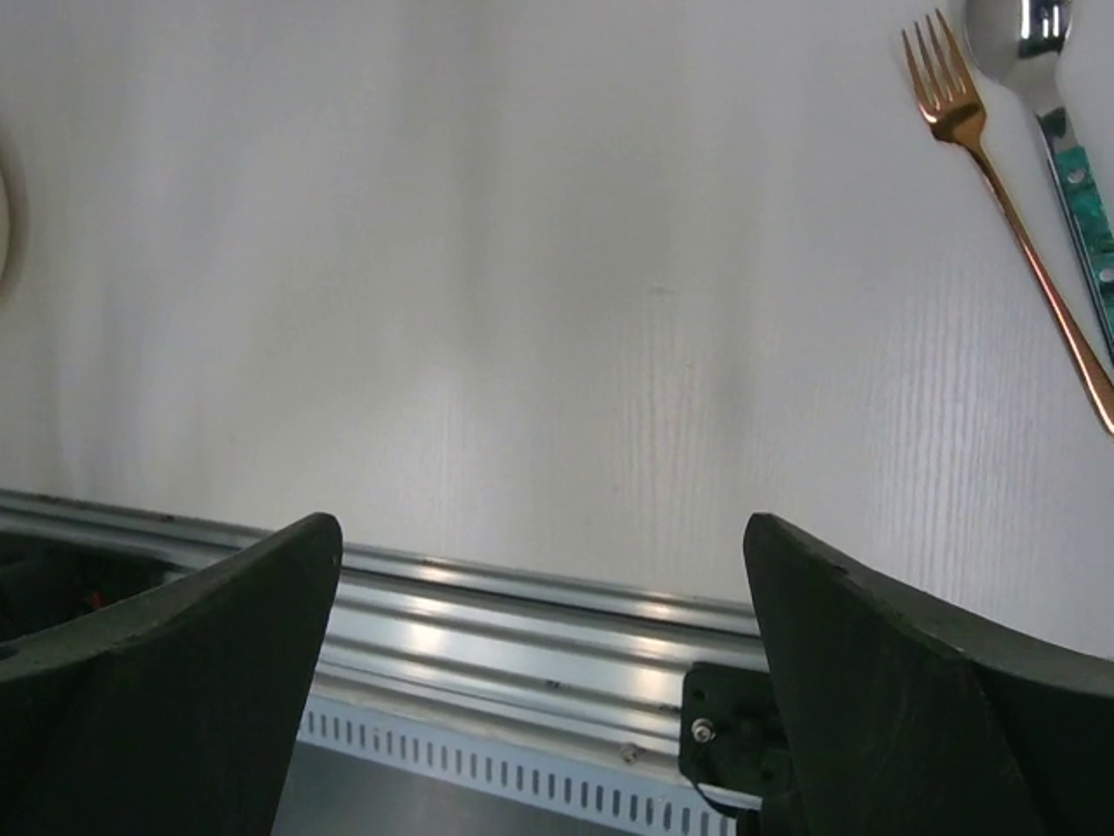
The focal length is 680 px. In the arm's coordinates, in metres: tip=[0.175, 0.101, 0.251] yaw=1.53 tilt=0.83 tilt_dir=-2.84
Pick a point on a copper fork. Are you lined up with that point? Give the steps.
Copper fork: pixel (1010, 218)
Spot straight below the gripper: (696, 420)
Offset right in the picture ≈ 0.144 m
Offset up in the picture ≈ 0.101 m
Picture right, in the arm's axes = (cos(yaw), sin(yaw)) = (cos(1.53), sin(1.53)) = (0.041, 0.999)
Picture up, in the arm's axes = (-sin(yaw), cos(yaw)) = (-0.999, 0.041)
Move = offset right · picture right + offset up · picture up = 0.144 · (0.041, 0.999) + 0.101 · (-0.999, 0.041) = (-0.095, 0.148) m
New position = tip + move = (0.175, 0.101) + (-0.095, 0.148) = (0.080, 0.249) m
Distance to move = √((-0.095)² + 0.148²) = 0.176 m
Lined up (within 0.02 m)? 0.176 ≥ 0.02, so no
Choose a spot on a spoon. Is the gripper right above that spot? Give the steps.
Spoon: pixel (1053, 70)
Spot straight below the gripper: (696, 420)
Offset right in the picture ≈ 0.155 m
Offset up in the picture ≈ 0.164 m
Picture right, in the arm's axes = (cos(yaw), sin(yaw)) = (cos(1.53), sin(1.53)) = (0.041, 0.999)
Picture up, in the arm's axes = (-sin(yaw), cos(yaw)) = (-0.999, 0.041)
Move = offset right · picture right + offset up · picture up = 0.155 · (0.041, 0.999) + 0.164 · (-0.999, 0.041) = (-0.157, 0.162) m
New position = tip + move = (0.175, 0.101) + (-0.157, 0.162) = (0.018, 0.263) m
Distance to move = √((-0.157)² + 0.162²) = 0.226 m
Lined up (within 0.02 m)? 0.226 ≥ 0.02, so no
